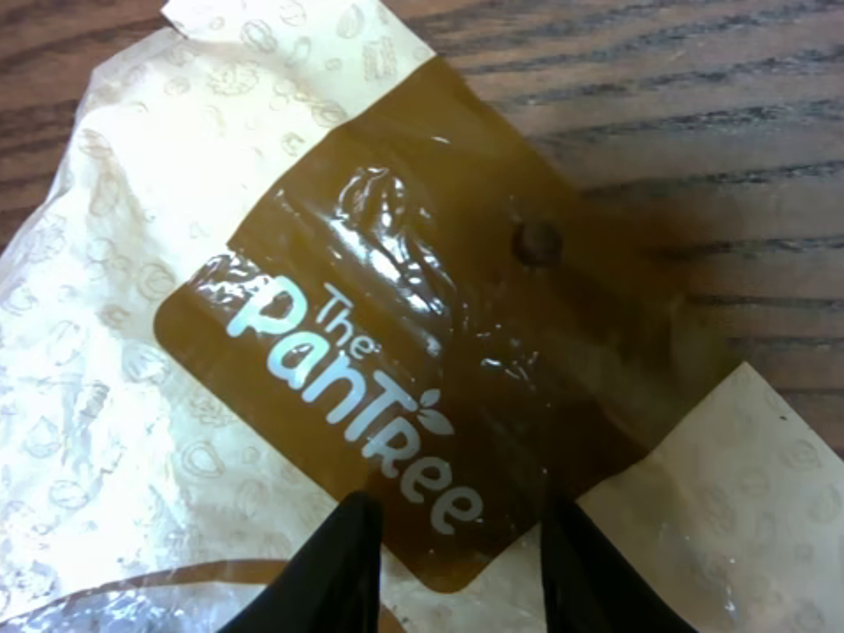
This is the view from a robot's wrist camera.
Operator: how much to move the arm left or right and up or down so it lines up with the snack packet at (313, 306)
Robot: Left 2.6 centimeters, up 3.3 centimeters.
Operator: Tell me the along-axis distance from the gripper's tips to the snack packet at (313, 306).
Robot: 1.4 centimeters.
